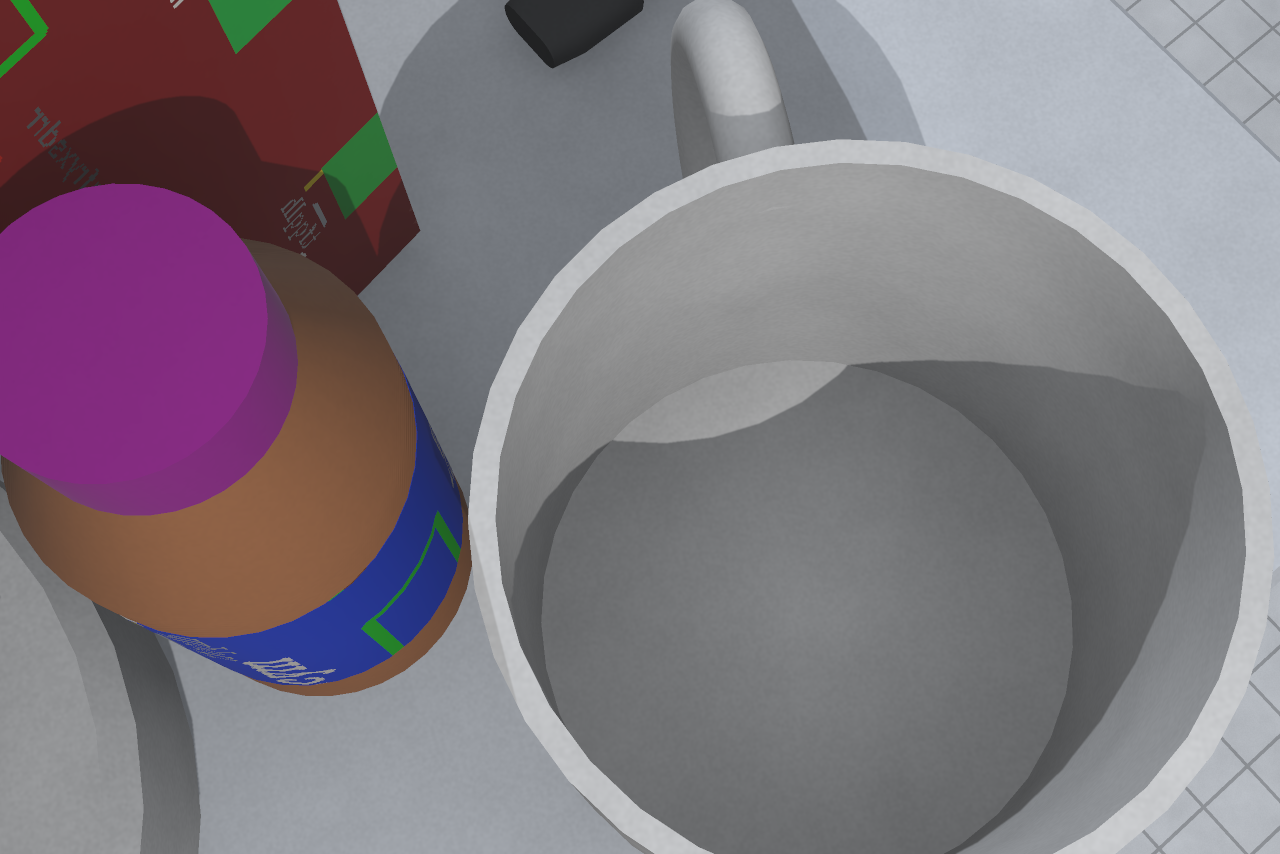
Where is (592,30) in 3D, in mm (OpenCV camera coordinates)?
(-8, -67, 263)

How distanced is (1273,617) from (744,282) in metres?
0.995

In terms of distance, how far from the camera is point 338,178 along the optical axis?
22.2 cm

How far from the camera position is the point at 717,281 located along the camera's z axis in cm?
20.9

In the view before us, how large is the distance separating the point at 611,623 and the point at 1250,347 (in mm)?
114

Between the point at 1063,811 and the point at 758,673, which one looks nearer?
the point at 1063,811

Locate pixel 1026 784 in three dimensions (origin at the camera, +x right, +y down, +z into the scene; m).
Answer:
(0.057, 0.052, 0.228)

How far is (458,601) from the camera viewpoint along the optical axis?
9.48 inches

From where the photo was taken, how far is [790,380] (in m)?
0.249

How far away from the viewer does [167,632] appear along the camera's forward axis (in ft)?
0.593

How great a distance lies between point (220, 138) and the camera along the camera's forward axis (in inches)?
7.46

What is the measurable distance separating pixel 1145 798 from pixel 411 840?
0.116 m

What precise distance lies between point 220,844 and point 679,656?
0.244 feet

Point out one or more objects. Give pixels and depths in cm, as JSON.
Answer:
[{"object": "bottle", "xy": [221, 444], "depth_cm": 14.6}]

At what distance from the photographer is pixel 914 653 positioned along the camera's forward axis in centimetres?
23.7

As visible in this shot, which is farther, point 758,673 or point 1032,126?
point 1032,126

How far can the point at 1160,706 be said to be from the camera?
0.593ft

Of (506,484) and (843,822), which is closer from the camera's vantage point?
(506,484)
